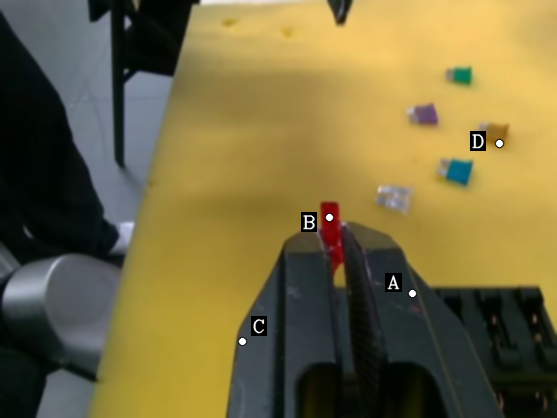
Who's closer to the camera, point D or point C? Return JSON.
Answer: {"estimate": "point C"}
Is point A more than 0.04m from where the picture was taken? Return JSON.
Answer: {"estimate": true}
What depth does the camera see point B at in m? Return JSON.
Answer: {"estimate_m": 0.104}
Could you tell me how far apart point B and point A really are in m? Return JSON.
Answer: {"estimate_m": 0.039}
